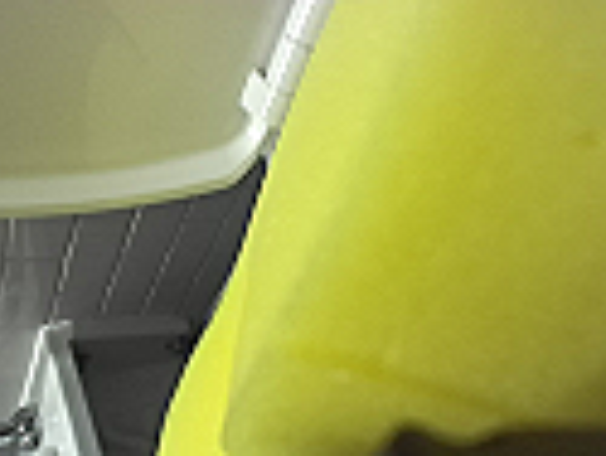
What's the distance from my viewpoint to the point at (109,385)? Roughly 78.9 cm.
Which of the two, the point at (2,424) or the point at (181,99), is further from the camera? The point at (2,424).
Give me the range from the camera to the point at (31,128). Roughly 17.9 cm.
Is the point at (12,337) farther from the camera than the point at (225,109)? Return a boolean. True
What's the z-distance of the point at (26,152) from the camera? Roughly 18.3 cm.
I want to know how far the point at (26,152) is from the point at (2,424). Roughly 73.2 cm.
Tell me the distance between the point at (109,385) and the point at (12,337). Roughly 21.1 cm.
